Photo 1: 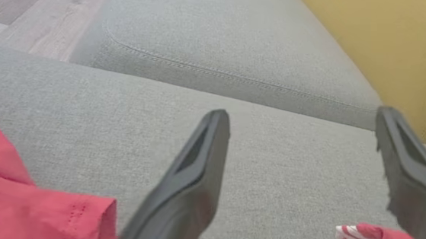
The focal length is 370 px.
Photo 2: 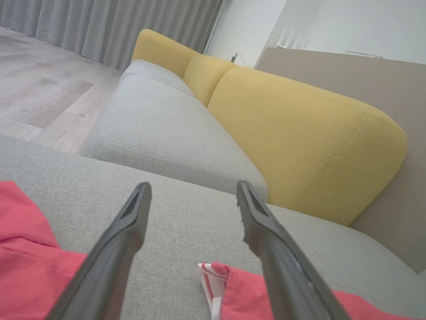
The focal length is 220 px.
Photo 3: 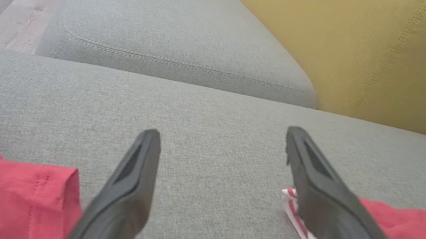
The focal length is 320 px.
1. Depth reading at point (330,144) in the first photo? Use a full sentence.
The distance from the camera to point (330,144) in the first photo is 16.4 inches.
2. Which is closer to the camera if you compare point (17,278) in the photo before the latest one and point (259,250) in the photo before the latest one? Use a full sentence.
Looking at point (17,278) in the photo before the latest one and point (259,250) in the photo before the latest one, what sits nearer the lens is point (259,250) in the photo before the latest one.
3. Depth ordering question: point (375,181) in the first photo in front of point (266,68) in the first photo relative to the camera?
Yes
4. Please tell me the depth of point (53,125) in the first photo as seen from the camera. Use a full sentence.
The distance between the lens and point (53,125) in the first photo is 12.5 inches.
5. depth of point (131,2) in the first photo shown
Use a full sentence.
Measured from the camera, point (131,2) in the first photo shown is 26.8 inches away.
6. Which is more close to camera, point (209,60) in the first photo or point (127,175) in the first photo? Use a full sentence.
Between point (209,60) in the first photo and point (127,175) in the first photo, the one more in the foreground is point (127,175) in the first photo.
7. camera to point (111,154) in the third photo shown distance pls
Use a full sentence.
Point (111,154) in the third photo shown is at a depth of 9.9 inches.
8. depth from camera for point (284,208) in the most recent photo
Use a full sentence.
The distance from the camera to point (284,208) in the most recent photo is 10.3 inches.
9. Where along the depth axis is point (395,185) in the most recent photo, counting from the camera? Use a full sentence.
Point (395,185) in the most recent photo sits 14.0 inches from the camera.
